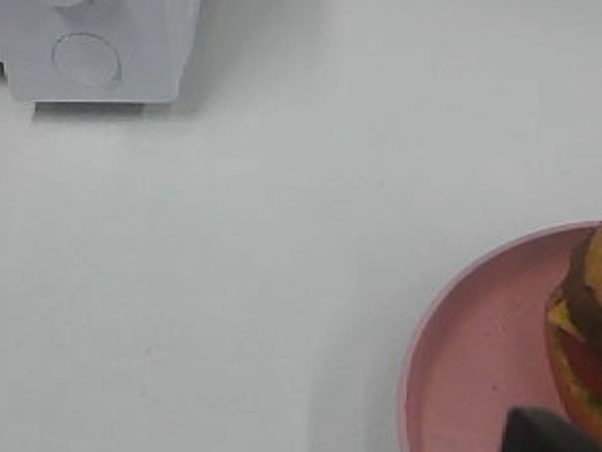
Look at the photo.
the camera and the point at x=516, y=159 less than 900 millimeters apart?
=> yes
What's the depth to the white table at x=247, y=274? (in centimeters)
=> approximately 46 centimeters
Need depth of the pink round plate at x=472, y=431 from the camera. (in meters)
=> approximately 0.39 meters
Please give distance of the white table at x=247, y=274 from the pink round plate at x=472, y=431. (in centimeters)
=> approximately 13 centimeters
